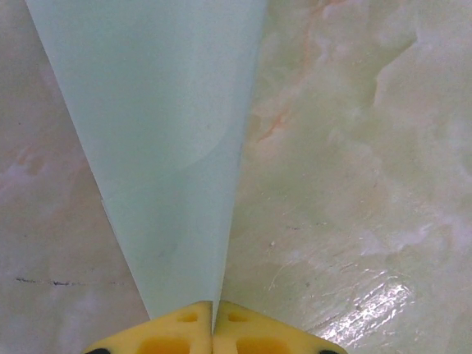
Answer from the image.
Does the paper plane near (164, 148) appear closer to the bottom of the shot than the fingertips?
no
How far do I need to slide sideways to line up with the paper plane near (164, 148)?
16 mm left
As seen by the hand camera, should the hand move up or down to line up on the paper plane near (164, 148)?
up
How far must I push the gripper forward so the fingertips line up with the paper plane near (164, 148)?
32 mm
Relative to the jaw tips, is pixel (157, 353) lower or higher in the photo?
lower
